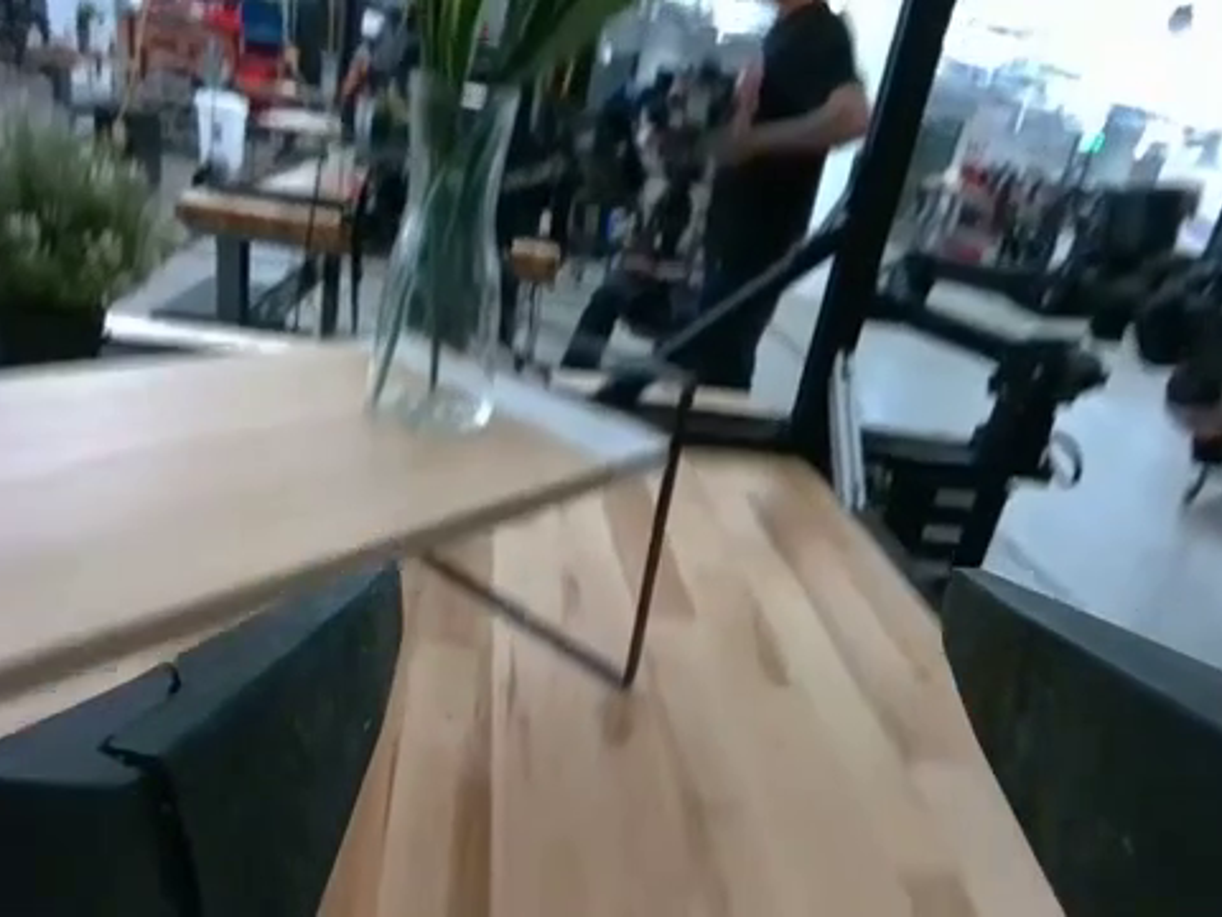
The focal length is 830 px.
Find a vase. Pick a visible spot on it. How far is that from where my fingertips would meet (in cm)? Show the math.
Where the fingertips would meet: pixel (687, 609), depth ≈ 11.0 cm
Vase: pixel (434, 357), depth ≈ 37.7 cm
Forward = object depth − fingertip depth = 37.7 − 11.0 = 26.7 cm
Right of the fingertips ≈ -9.1 cm
Down from the fingertips ≈ -6.8 cm
Distance = √(forward² + right² + down²) = √(26.7² + (-9.1)² + (-6.8)²) = 29.0 cm
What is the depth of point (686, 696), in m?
0.46
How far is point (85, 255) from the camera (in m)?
0.59
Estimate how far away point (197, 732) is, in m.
0.06
